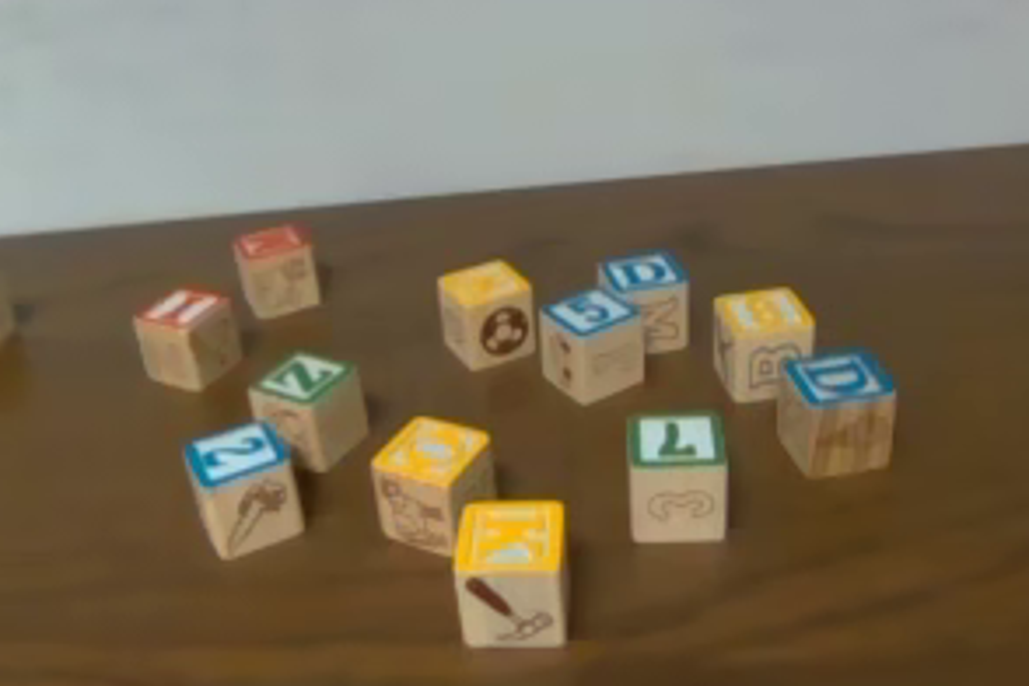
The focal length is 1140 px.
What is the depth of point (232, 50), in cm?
58.3
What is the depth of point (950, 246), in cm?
52.2
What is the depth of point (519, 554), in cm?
32.0
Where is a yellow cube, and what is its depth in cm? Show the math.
Position in the image: (509, 575)
Edges: (509, 502), (509, 645)
Span in pixels = 645 − 502 = 143 px
Physical span ≈ 4.1 cm
Distance = focal length × physical span ÷ span in pixels = 1140 × 4.1 ÷ 143 = 32.7 cm
